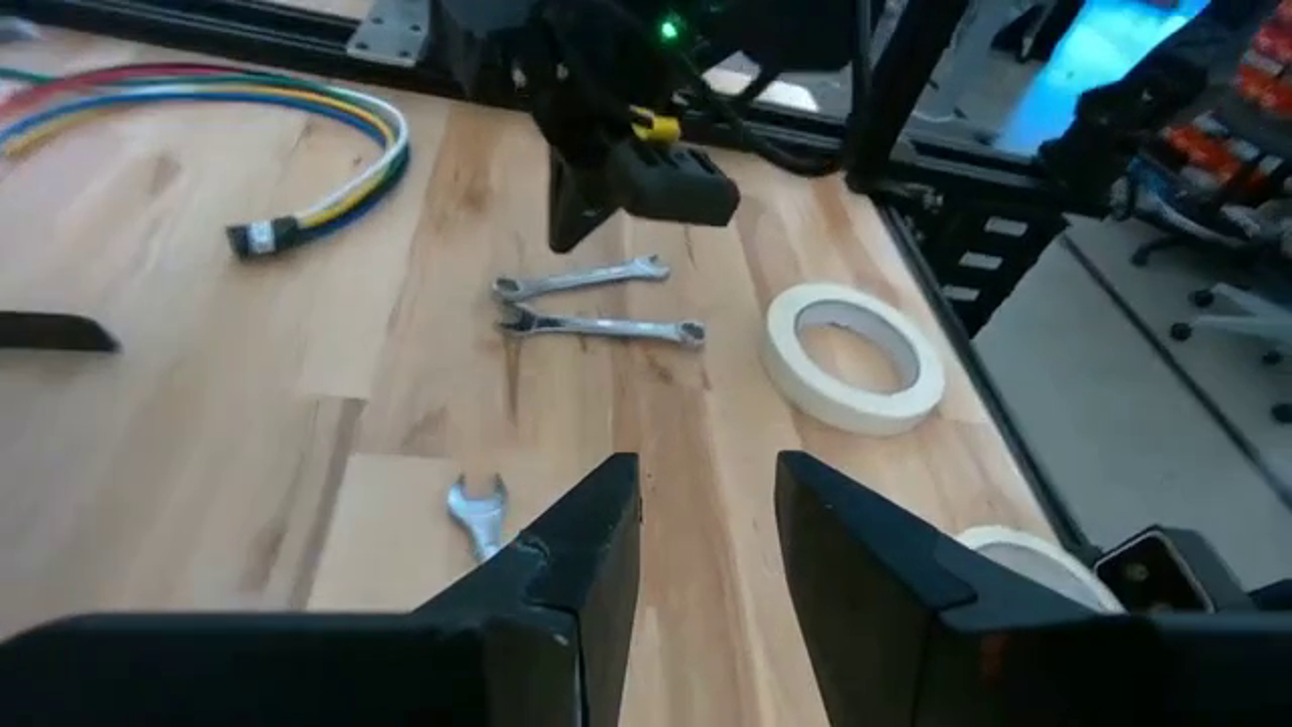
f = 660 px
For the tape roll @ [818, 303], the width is 109 mm.
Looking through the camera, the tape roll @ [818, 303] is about 418 mm away.
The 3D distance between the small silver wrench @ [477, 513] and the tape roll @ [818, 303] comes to 251 mm.
